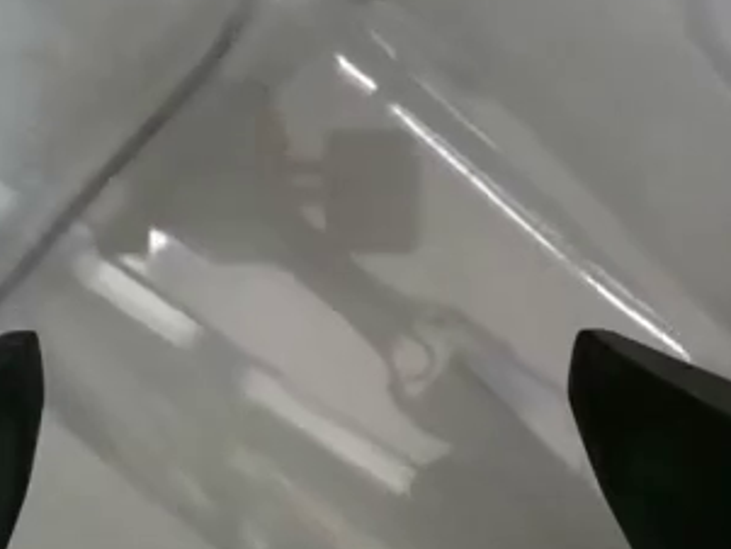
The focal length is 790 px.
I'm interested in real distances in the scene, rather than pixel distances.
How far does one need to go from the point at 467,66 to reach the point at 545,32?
0.02m

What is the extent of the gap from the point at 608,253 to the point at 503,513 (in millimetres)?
84

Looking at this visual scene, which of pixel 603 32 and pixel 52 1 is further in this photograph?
pixel 603 32

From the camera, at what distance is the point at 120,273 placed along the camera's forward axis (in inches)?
8.34

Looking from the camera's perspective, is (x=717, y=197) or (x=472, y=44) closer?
(x=472, y=44)

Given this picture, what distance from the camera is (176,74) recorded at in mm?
203

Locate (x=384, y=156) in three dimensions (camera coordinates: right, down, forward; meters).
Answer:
(0.005, -0.032, 0.218)

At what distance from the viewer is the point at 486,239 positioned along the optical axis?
22.9cm

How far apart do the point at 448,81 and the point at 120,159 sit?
91mm

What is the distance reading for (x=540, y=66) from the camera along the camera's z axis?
221mm

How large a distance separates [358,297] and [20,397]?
140mm

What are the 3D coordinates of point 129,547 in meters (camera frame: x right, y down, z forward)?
(-0.071, 0.082, 0.231)

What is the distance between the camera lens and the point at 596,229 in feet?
0.77

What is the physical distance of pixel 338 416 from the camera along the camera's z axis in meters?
0.23

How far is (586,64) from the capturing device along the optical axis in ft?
0.73

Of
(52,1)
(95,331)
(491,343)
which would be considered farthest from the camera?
(491,343)

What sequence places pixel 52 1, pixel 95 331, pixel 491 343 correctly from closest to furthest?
pixel 52 1 < pixel 95 331 < pixel 491 343

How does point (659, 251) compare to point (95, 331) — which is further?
point (659, 251)

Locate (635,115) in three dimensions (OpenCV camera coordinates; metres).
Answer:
(0.074, -0.044, 0.229)

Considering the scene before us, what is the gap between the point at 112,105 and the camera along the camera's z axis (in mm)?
202

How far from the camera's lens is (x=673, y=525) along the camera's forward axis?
92 mm

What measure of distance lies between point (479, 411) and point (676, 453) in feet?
0.49
